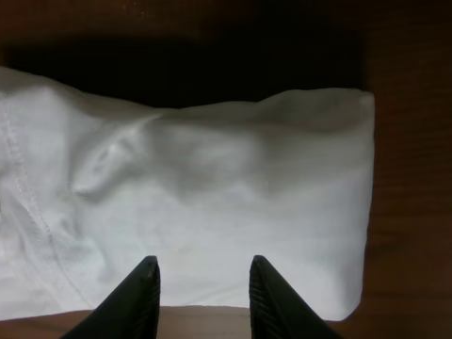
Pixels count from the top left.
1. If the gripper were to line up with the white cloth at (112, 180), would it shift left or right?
left
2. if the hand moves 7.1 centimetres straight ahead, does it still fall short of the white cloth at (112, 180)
no
